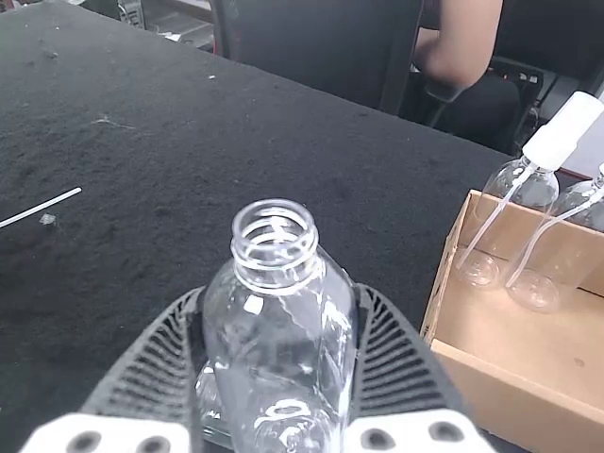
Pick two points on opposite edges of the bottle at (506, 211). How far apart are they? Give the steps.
True size ≈ 17.1 cm
Endpoints: (461, 278), (586, 94)
Size in the image = sqrt((586 - 461)^2 + (278 - 94)^2) = 222 px
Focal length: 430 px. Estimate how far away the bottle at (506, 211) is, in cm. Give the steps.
Distance = focal length * true size / size in the image = 430 * 17.1 / 222 = 33.1 cm
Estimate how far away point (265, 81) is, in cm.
60.5
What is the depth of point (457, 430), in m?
0.079
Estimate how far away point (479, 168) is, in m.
0.500
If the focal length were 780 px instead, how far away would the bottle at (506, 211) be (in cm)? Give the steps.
Distance = focal length * true size / size in the image = 780 * 17.1 / 222 = 60.1 cm
